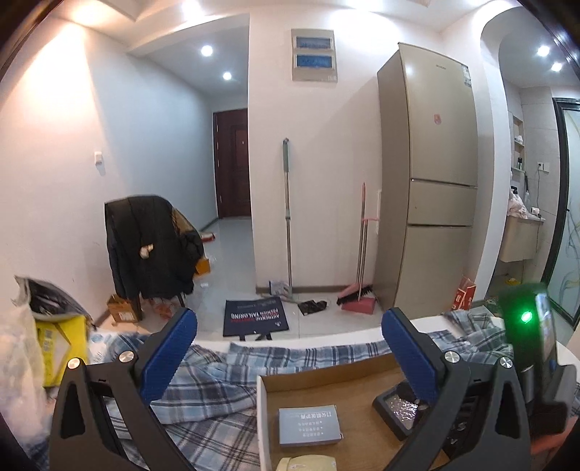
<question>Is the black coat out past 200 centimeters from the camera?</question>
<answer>no</answer>
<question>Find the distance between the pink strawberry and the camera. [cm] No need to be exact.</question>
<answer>not in view</answer>
